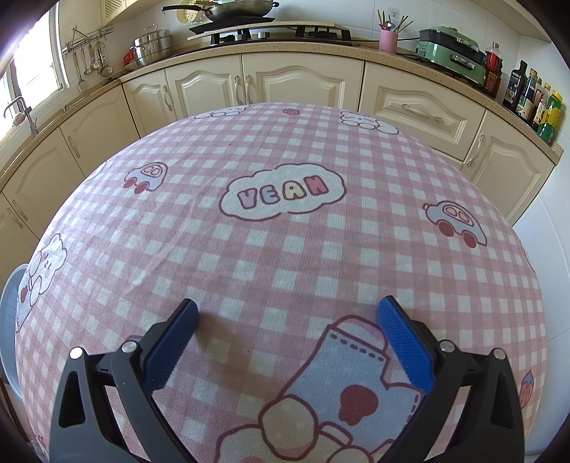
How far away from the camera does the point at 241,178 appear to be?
0.174 m

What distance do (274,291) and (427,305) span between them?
3.60 inches

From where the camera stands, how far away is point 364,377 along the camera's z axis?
0.288ft

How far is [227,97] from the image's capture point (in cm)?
68.7

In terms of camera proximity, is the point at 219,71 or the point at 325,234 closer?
the point at 325,234

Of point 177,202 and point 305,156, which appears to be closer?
point 177,202

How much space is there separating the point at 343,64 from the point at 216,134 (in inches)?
20.54

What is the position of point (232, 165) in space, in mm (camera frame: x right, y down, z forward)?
(-49, -66, 186)

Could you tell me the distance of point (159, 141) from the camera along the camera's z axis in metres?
0.229

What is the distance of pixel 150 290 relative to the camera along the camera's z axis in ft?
0.382

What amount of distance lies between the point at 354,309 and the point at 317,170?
11.8cm

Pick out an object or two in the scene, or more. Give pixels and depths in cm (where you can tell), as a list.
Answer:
- bin [9,320]
- hanging pink checked tablecloth [285,228]: 14.4 cm

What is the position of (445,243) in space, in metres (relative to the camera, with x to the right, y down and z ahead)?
(0.117, 0.004, 0.132)

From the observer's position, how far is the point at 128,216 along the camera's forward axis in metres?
0.155

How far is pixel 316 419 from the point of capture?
7.7 cm

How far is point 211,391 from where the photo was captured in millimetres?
85

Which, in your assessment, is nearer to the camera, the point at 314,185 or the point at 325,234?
the point at 325,234
